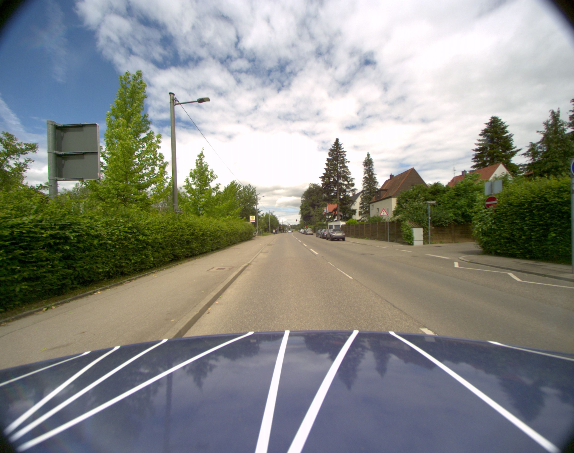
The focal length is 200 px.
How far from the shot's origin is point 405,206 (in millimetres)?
17801

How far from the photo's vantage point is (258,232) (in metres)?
45.3

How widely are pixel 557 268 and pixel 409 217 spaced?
9931 millimetres

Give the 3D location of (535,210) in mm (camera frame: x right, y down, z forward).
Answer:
(9513, -625, 7768)

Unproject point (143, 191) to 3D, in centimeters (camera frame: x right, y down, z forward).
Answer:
(-709, -172, 1010)

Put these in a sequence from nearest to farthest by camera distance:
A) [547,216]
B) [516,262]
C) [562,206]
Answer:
1. [562,206]
2. [547,216]
3. [516,262]

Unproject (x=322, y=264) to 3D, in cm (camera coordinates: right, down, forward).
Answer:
(166, 176, 933)

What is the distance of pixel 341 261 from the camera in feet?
33.1

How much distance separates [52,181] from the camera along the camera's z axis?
17.9ft

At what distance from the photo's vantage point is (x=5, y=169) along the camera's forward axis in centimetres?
583

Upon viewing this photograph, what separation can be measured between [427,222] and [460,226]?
3027 mm

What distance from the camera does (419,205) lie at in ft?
56.4

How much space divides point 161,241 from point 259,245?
41.4ft

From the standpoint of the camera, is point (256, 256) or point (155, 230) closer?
point (155, 230)

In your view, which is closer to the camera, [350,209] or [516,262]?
[516,262]

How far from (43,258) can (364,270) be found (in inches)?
351

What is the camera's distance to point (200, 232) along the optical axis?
11533 mm

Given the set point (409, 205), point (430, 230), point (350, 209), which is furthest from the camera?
point (350, 209)

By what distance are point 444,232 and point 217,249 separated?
17852mm

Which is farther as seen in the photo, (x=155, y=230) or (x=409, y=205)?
(x=409, y=205)

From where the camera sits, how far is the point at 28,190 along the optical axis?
631 cm

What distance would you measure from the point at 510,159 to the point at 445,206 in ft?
122

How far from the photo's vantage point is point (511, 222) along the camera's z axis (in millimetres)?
8553
